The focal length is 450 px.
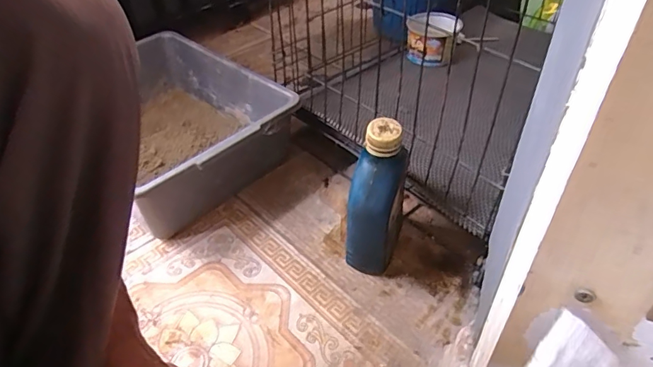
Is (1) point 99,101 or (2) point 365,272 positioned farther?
(2) point 365,272

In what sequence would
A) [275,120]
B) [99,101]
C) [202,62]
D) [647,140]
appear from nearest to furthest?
[647,140] → [99,101] → [275,120] → [202,62]

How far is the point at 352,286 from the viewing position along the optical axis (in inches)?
23.64

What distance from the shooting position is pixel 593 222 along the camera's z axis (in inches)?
9.47

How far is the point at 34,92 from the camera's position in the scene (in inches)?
8.89

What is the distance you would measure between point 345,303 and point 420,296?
9.8 centimetres

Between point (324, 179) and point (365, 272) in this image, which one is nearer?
point (365, 272)

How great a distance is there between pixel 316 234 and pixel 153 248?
0.236 m

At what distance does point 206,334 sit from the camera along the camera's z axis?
0.555 metres

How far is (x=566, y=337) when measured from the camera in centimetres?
26.6

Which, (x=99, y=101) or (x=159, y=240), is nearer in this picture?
(x=99, y=101)

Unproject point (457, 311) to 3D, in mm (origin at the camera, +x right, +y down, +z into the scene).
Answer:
(165, 161, 568)

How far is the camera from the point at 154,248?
65.5 centimetres

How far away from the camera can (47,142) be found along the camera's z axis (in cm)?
24.1

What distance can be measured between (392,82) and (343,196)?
0.347m

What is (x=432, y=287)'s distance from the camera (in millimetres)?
593

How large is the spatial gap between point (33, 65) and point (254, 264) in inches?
17.56

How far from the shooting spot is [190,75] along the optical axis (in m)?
0.913

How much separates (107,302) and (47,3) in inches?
8.69

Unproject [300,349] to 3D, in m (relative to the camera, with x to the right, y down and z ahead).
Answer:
(-0.030, 0.196, 0.537)

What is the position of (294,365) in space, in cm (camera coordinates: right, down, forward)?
(-3.7, 21.0, 52.2)

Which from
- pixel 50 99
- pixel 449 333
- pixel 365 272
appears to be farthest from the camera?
pixel 365 272

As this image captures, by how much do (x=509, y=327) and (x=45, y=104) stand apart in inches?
12.53
